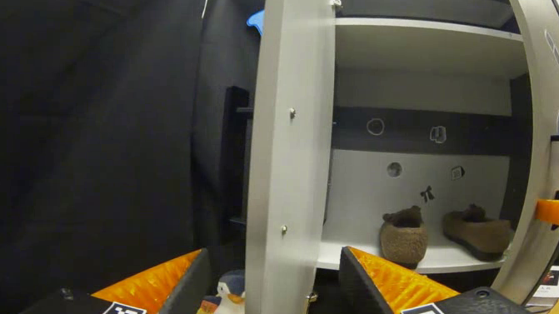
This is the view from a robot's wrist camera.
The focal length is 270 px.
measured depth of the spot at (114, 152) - 65.6 centimeters
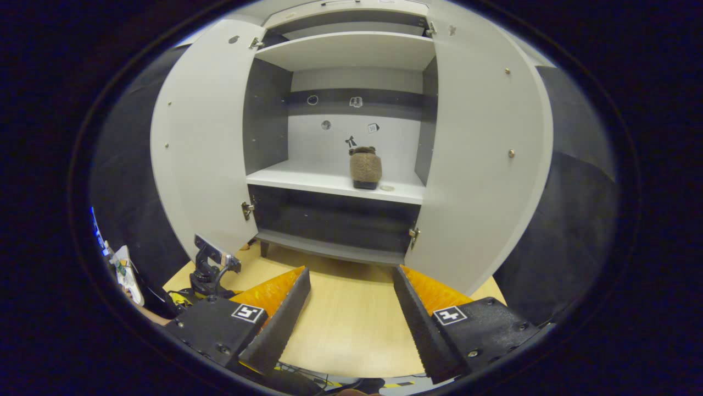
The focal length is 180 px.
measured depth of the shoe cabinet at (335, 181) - 42.6 centimeters
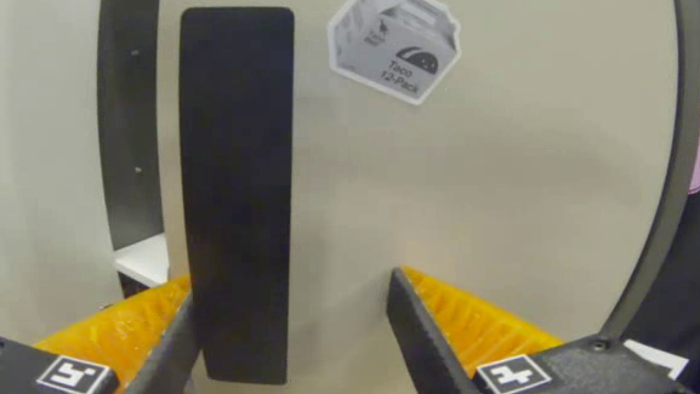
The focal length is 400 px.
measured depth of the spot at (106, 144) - 37.6 centimeters
